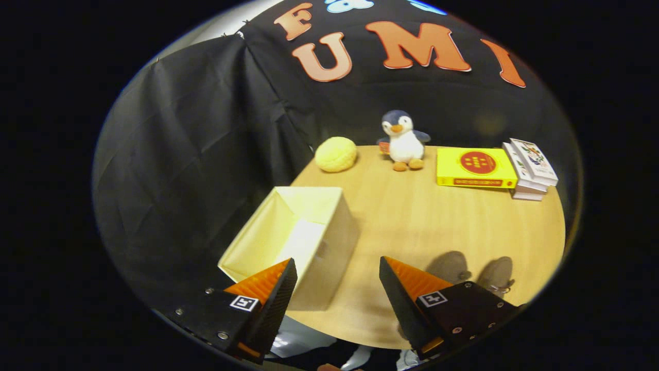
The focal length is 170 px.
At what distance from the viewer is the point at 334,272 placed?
0.977ft

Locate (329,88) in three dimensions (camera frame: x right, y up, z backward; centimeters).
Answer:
(-2.6, 59.8, -69.7)

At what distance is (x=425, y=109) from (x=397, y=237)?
0.580m

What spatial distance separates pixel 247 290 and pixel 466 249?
0.404m

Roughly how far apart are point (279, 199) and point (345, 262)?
0.800 feet

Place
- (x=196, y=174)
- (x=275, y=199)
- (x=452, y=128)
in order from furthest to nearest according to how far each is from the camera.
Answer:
1. (x=196, y=174)
2. (x=452, y=128)
3. (x=275, y=199)

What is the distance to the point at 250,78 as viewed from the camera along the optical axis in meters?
0.690

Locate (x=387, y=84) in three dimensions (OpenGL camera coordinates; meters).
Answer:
(0.218, 0.513, -0.541)

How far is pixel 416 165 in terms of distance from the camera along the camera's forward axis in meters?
0.500

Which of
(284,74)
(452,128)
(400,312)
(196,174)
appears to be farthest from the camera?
(284,74)

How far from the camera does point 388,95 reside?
22.91 inches

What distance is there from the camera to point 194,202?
1.975 feet

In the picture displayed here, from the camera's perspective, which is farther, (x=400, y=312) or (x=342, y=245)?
(x=342, y=245)

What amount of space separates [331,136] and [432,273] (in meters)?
0.938

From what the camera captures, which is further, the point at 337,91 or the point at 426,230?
the point at 337,91

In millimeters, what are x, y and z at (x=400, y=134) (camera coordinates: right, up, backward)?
(208, 212, -481)

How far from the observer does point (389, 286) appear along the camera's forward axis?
0.339 ft

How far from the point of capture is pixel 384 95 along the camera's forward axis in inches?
23.17

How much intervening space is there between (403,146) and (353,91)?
0.419 metres

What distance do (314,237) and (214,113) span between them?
856 mm

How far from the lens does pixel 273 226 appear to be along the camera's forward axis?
0.413 metres

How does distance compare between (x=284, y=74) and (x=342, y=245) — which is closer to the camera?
(x=342, y=245)

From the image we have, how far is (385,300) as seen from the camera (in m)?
0.261
